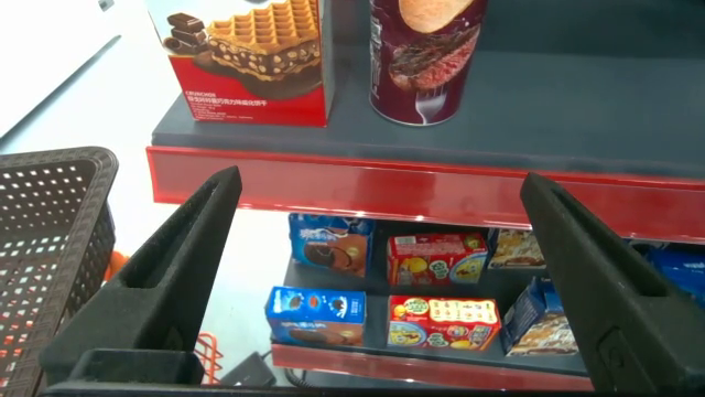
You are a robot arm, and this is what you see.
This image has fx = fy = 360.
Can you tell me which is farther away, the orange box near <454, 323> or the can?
orange box
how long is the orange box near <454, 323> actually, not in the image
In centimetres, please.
14.2
